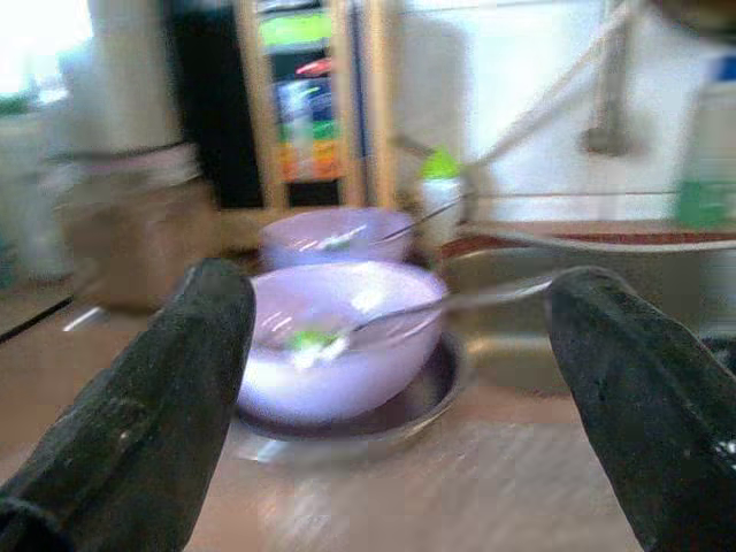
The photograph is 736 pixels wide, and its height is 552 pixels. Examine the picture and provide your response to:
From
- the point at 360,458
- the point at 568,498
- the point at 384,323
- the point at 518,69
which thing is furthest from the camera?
the point at 518,69

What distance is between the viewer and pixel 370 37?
1.487 ft

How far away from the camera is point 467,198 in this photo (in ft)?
2.141

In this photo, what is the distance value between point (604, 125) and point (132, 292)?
1.886 ft

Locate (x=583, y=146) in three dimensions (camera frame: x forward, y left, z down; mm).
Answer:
(615, -287, -177)

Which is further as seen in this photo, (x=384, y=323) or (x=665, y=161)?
(x=665, y=161)

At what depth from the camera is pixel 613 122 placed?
572 millimetres

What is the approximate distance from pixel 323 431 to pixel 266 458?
3.4 centimetres

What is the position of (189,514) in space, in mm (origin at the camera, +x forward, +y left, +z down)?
(69, 27, 35)

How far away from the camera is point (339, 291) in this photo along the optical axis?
0.342 metres

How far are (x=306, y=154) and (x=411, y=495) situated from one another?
374mm

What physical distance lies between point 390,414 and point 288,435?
5.7 cm

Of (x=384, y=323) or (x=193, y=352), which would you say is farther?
(x=384, y=323)

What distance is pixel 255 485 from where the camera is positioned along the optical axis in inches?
9.31

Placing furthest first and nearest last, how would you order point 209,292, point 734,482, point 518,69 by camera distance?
1. point 518,69
2. point 209,292
3. point 734,482

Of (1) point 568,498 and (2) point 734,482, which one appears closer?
(2) point 734,482

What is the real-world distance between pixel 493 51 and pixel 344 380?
1.710 ft

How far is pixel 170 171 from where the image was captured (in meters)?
0.412

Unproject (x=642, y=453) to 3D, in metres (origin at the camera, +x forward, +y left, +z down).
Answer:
(0.069, -0.041, 0.026)

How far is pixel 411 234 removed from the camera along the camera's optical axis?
17.49 inches

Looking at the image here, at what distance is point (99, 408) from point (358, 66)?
18.33 inches

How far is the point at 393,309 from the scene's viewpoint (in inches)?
12.46

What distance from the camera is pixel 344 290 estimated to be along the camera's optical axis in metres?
0.341
